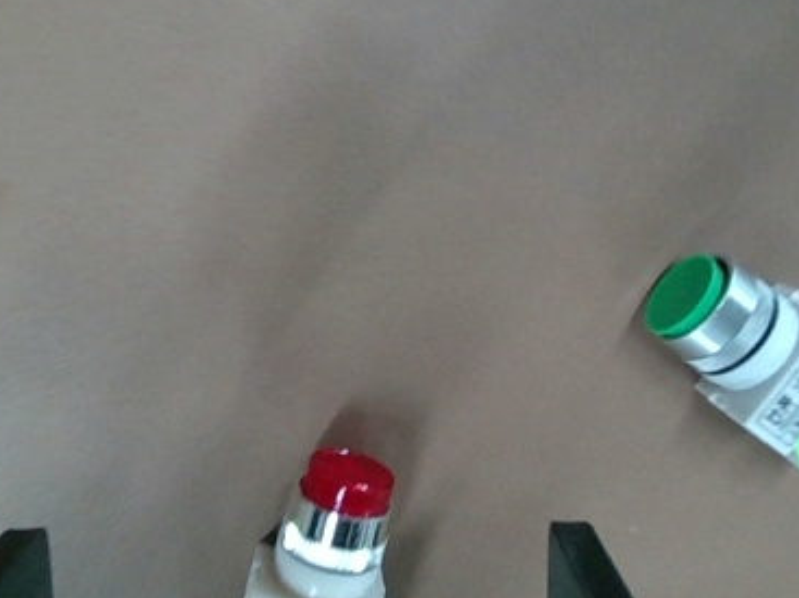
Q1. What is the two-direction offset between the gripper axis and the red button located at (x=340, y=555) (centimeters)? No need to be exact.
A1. Right: 1 centimeter / down: 2 centimeters.

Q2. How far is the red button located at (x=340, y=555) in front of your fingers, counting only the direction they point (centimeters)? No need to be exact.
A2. 4 centimeters.

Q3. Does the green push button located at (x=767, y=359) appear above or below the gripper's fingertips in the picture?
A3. In the picture, the green push button located at (x=767, y=359) is above the gripper's fingertips.

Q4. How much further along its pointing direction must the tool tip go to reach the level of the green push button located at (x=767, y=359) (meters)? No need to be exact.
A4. 0.04 meters.

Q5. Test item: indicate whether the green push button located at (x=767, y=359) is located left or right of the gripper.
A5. Right.

